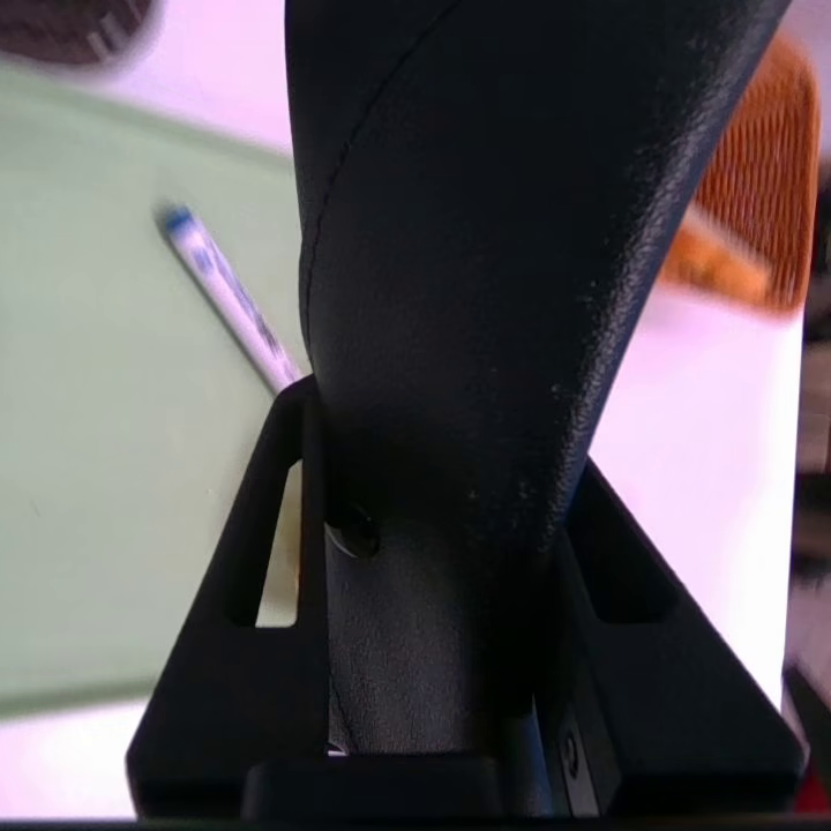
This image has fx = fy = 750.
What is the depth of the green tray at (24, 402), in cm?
32.4
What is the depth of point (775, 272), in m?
0.527
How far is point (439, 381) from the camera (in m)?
0.087
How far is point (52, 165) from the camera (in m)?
0.322
